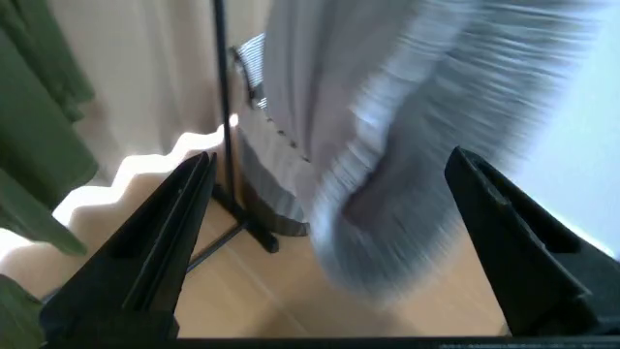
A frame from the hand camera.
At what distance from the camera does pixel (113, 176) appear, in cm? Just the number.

82.7

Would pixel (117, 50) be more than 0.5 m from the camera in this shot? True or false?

true

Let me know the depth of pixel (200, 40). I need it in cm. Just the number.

76.5

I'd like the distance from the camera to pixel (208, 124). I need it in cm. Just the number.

96.0

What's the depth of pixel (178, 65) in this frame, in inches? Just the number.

30.3

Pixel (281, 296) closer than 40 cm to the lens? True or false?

false

